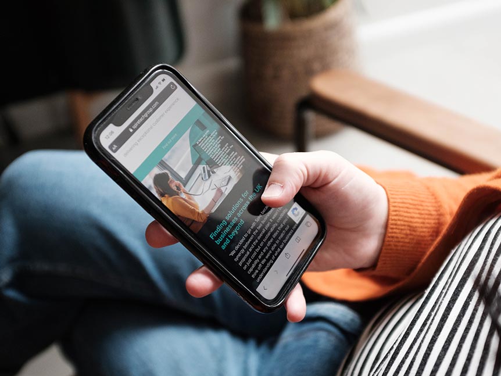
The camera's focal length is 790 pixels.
Operator: Across, is the smartphone seen at (204, 186) bigger than 15 cm?
Robot: nope
Operator: How far away does the smartphone seen at (204, 186) sit from the point where this was shot in cm? Just the number.
Robot: 45.3
Operator: How long is it, the smartphone seen at (204, 186) in cm? Just the number.
Robot: 14.8
